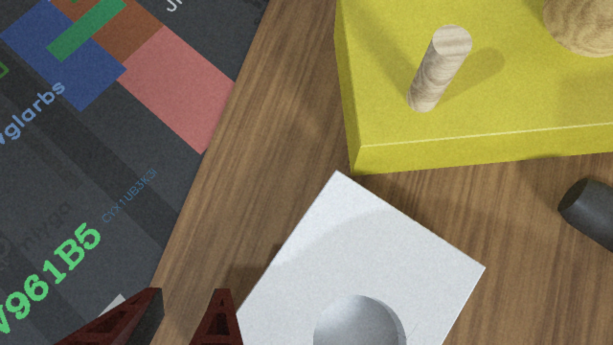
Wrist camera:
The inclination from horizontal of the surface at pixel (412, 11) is 0°.
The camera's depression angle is 74°.
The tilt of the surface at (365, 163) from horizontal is 90°.
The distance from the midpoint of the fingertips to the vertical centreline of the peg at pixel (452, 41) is 10.3 centimeters.
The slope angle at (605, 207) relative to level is 4°.
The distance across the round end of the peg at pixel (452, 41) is 1.1 centimeters.
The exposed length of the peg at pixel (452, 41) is 3.6 centimeters.
